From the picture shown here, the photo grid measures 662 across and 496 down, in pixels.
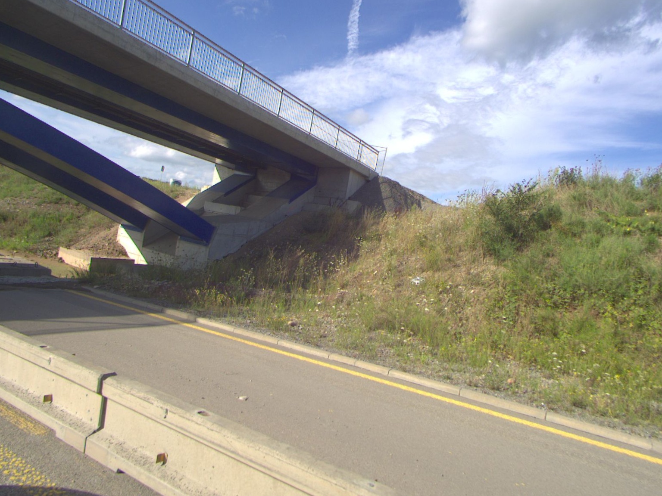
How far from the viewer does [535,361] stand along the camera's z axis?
7.35 meters

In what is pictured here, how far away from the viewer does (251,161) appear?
93.8 ft

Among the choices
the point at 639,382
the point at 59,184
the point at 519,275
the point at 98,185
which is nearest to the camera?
the point at 639,382

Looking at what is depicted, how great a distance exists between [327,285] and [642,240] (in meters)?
8.28

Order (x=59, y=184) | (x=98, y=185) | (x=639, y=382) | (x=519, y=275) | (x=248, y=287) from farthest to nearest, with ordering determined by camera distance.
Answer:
(x=59, y=184) > (x=98, y=185) > (x=248, y=287) > (x=519, y=275) > (x=639, y=382)

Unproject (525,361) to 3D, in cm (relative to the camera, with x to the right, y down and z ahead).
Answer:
(319, 181, 688)

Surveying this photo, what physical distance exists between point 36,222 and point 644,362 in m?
29.9

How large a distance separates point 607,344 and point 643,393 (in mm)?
1621

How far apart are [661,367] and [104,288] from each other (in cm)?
1141

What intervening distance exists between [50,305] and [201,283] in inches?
137

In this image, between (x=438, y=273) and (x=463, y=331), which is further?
(x=438, y=273)

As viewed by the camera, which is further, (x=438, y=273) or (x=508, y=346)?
(x=438, y=273)

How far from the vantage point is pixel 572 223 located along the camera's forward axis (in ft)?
35.7

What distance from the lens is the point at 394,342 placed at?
7.91 meters

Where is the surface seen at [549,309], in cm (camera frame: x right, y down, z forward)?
(443, 120, 851)

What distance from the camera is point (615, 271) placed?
8.81 meters

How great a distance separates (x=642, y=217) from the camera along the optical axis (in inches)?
423

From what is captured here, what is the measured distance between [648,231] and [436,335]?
20.7ft

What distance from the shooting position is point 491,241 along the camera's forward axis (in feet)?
36.4

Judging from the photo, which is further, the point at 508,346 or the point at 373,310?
the point at 373,310

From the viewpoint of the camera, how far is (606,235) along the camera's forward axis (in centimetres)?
1035

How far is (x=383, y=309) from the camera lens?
9.63 meters

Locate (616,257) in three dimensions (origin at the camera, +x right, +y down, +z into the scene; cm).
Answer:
(626, 20, 919)
